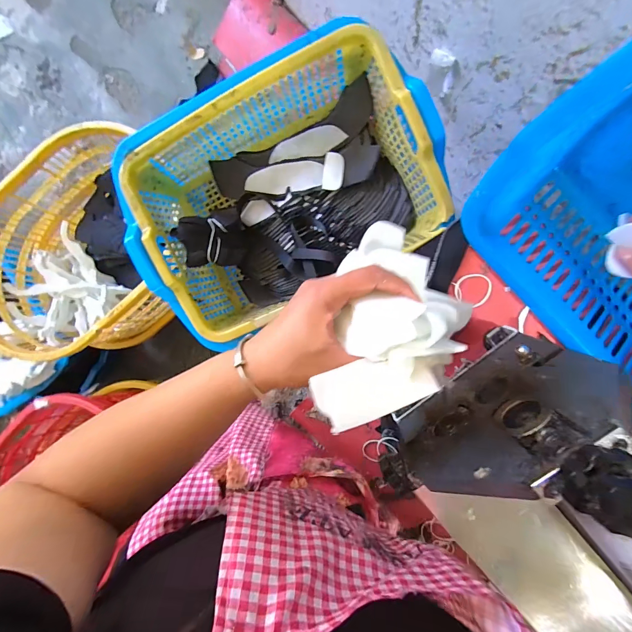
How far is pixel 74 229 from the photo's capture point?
0.94 meters

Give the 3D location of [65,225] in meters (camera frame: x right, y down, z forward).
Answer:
(-0.708, -0.254, 0.922)

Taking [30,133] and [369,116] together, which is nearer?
[369,116]

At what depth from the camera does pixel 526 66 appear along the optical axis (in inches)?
21.92

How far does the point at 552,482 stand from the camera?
224 mm

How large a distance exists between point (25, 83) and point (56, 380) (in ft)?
3.75

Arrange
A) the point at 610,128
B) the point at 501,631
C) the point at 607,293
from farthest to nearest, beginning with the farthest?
1. the point at 607,293
2. the point at 610,128
3. the point at 501,631

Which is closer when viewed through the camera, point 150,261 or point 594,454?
point 594,454

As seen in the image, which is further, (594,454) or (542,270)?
(542,270)

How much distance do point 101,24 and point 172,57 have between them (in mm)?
285

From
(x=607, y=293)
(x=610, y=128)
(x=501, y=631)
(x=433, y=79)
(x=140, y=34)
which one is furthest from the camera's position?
(x=140, y=34)

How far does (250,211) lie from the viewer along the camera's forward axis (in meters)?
0.64

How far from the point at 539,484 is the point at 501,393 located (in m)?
0.12

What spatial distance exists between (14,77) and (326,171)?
4.827 ft

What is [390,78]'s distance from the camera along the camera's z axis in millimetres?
506

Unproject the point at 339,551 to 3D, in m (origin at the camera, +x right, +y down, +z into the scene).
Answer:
(0.015, 0.151, 0.209)

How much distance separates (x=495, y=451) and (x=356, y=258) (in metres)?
0.20

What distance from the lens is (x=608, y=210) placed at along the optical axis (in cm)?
45.1

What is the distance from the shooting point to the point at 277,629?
0.15 m

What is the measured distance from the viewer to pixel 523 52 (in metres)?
0.54

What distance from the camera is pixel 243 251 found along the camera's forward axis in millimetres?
628

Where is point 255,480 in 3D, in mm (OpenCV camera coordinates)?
(-69, 187, 370)

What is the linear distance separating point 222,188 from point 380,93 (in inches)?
13.34
